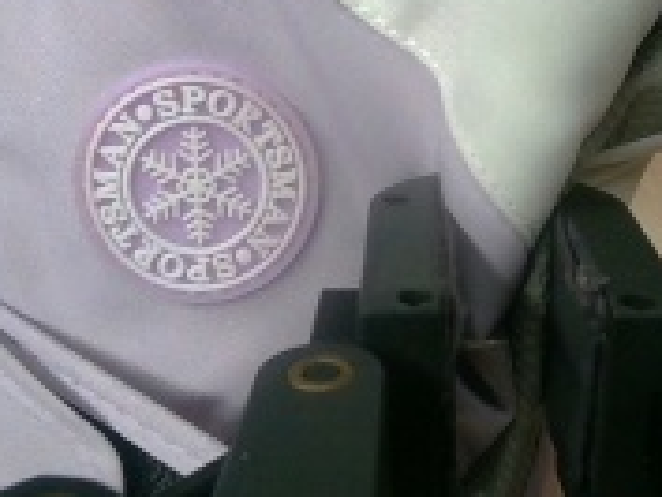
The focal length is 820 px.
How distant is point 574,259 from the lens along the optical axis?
87 mm

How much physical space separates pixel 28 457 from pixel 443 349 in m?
0.054

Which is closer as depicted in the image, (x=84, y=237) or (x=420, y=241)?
(x=420, y=241)

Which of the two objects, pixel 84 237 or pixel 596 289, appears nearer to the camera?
pixel 596 289

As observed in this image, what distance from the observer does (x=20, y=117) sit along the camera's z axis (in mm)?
108

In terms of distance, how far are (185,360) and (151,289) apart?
1.0cm

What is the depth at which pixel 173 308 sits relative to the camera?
11.0cm

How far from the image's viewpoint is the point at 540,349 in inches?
3.79

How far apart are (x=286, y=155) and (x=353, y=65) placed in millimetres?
14

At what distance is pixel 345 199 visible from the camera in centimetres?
10.8

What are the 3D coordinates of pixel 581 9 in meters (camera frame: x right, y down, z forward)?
(0.028, -0.027, 0.089)

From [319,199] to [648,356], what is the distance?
1.92 inches

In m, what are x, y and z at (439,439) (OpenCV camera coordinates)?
(0.010, 0.018, 0.076)

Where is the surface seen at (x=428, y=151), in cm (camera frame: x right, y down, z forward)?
(1.3, -1.3, 10.5)

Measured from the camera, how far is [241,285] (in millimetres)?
109

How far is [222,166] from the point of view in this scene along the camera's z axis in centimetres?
10.5

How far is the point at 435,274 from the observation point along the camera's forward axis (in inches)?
3.16

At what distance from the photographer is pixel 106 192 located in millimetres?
107

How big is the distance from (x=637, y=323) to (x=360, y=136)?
0.046m
